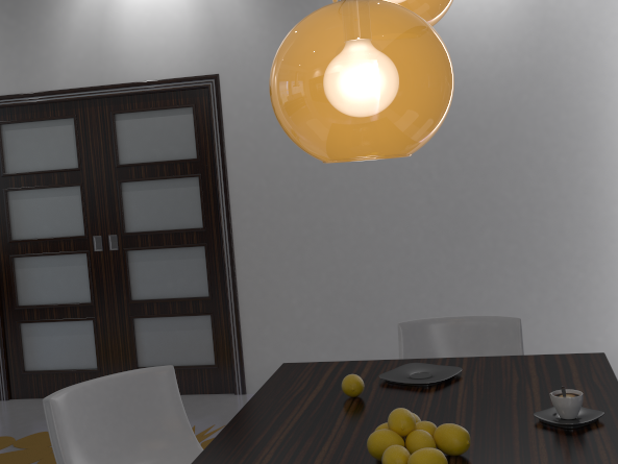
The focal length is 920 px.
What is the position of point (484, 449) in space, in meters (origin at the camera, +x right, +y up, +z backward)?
(0.43, -0.53, -2.30)

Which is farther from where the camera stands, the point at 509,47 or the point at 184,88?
the point at 184,88

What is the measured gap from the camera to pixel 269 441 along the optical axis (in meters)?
2.50

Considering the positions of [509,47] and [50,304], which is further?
[50,304]

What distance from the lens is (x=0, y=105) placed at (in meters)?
6.13

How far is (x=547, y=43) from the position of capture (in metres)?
5.40

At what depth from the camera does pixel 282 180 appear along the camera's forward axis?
5.80 metres

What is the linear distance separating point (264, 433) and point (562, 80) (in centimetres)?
357

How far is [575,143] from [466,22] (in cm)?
97

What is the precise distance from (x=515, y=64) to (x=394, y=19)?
399 cm

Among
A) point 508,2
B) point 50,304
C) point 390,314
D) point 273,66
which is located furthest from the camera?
point 50,304

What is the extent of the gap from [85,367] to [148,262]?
33.7 inches

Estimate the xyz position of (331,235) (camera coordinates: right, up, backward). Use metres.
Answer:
(0.14, -0.02, -5.78)

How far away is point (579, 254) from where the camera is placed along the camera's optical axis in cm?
550

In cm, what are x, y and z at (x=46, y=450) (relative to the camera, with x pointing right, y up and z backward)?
(-145, -121, -515)

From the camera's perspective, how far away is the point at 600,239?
17.9ft

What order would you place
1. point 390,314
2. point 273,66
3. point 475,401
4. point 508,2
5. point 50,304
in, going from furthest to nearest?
point 50,304 → point 390,314 → point 508,2 → point 475,401 → point 273,66

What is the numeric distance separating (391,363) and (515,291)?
8.32 ft

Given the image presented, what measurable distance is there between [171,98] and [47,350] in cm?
192

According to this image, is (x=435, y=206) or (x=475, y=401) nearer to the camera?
(x=475, y=401)

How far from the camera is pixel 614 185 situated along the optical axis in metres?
5.41

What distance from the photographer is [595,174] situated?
5.43m

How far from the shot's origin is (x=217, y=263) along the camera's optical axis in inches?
235
